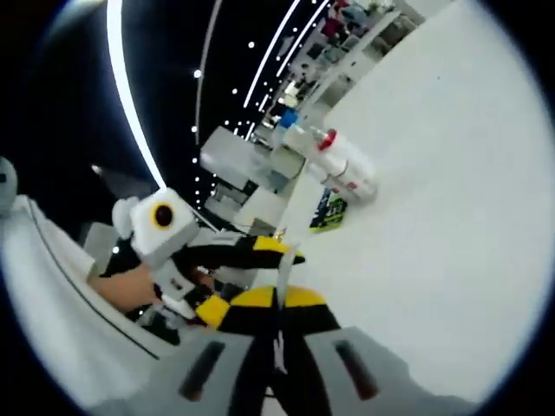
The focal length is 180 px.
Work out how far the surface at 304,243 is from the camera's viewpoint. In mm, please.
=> It's about 446 mm away.
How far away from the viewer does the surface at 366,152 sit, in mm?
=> Close to 384 mm.
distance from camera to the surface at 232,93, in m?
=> 4.12 m or so.
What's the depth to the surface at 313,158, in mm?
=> 318 mm.
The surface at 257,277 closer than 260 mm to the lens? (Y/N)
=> N
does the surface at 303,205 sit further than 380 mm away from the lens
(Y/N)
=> Y
